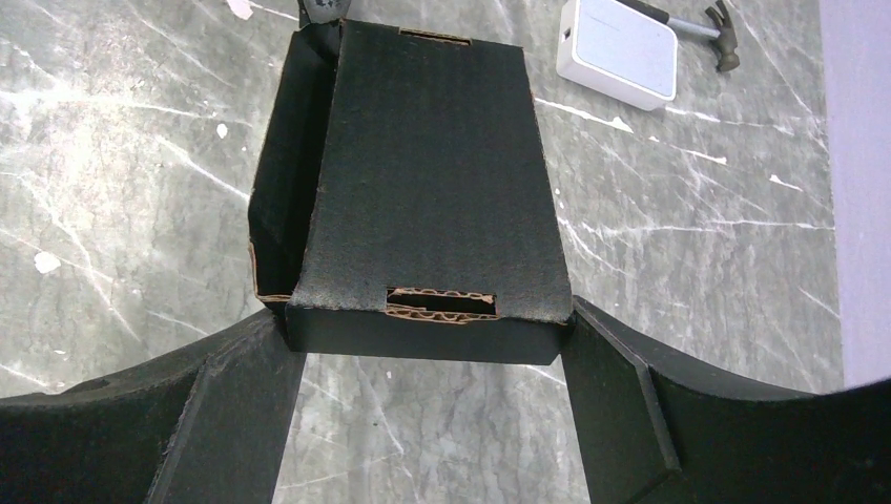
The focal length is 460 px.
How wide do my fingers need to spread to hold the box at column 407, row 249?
9.1 centimeters.

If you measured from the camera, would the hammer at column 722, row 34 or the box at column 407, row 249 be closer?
The box.

